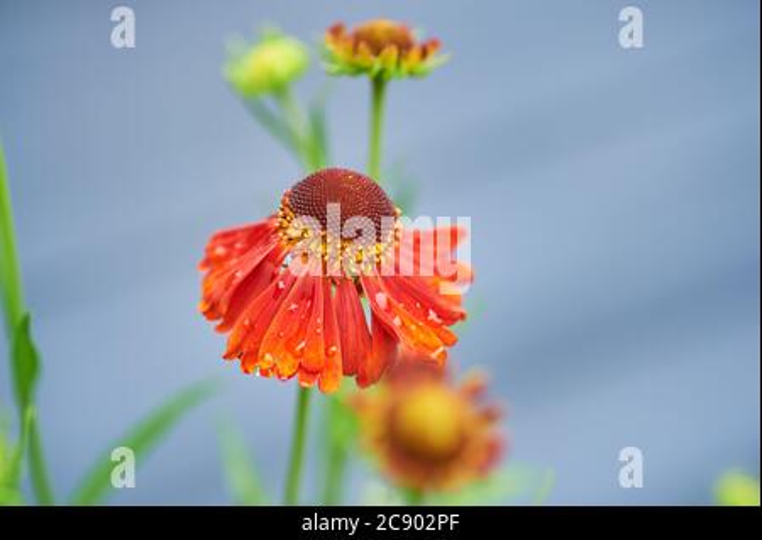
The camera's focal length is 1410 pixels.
<question>Checking: how far is the drooping orange petal at (331, 344) from the green leaf at (141, 440)?
A) 1.2 in B) 2.4 in</question>
<answer>B</answer>
<question>In this picture, how far from the camera is the drooping orange petal at (331, 344)?
A) 5.4 in B) 9.1 in</question>
<answer>B</answer>
<question>What distance separates the green leaf at (141, 440) from the camera?
A) 18.7 in B) 10.7 in</question>
<answer>B</answer>
<question>How far back from the lens is the dark brown flower center at (341, 195)?
A) 9.2 in B) 13.9 in</question>
<answer>A</answer>
